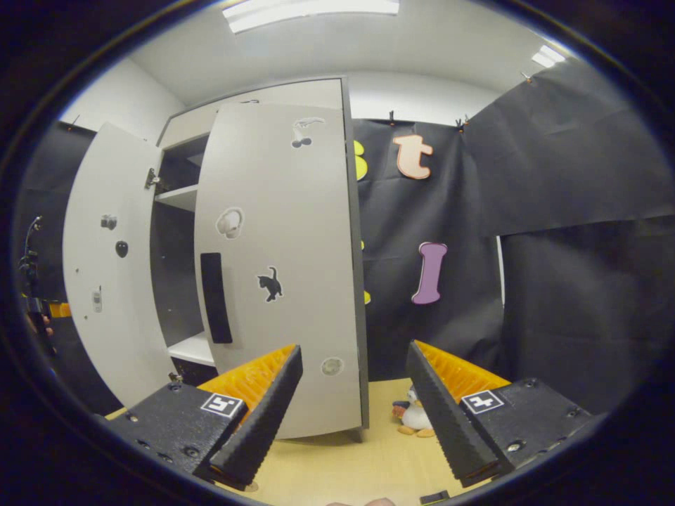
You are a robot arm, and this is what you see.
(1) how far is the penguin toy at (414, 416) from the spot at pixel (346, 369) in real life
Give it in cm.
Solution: approx 30.8cm
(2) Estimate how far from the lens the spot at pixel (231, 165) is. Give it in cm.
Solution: Somewhere near 37.5cm.
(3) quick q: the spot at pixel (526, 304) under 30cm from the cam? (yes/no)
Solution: no
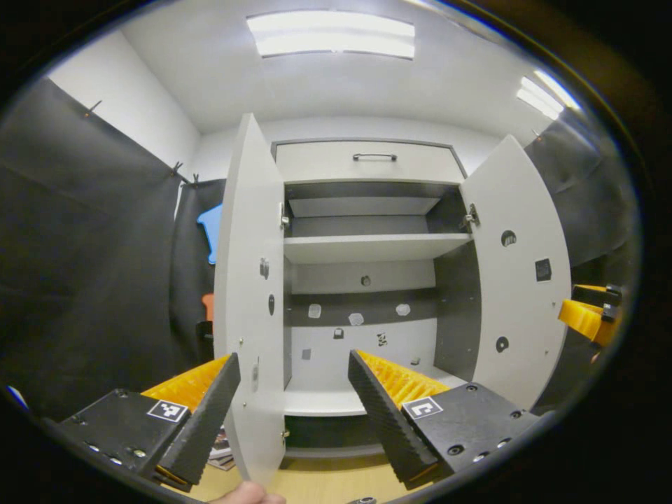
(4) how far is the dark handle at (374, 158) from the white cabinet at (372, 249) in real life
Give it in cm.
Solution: approx 26.7cm
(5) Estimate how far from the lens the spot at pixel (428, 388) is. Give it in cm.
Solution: Somewhere near 8.5cm.
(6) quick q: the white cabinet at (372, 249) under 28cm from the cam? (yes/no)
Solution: no
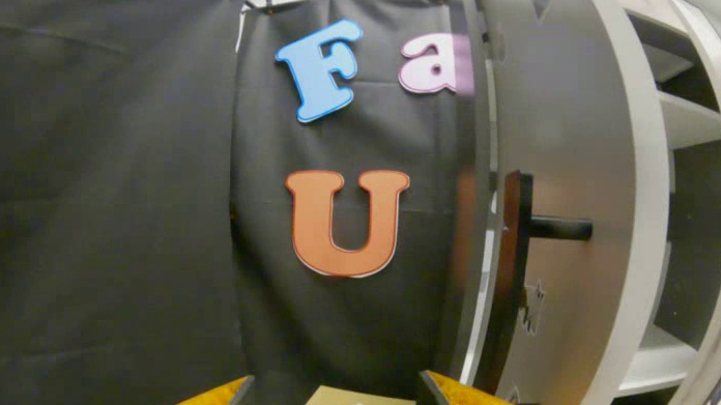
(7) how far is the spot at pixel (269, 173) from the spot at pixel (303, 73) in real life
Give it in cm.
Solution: approx 33.3cm
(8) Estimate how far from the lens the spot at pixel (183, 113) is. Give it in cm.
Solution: Somewhere near 69.1cm.
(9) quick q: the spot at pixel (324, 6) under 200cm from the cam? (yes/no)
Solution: yes
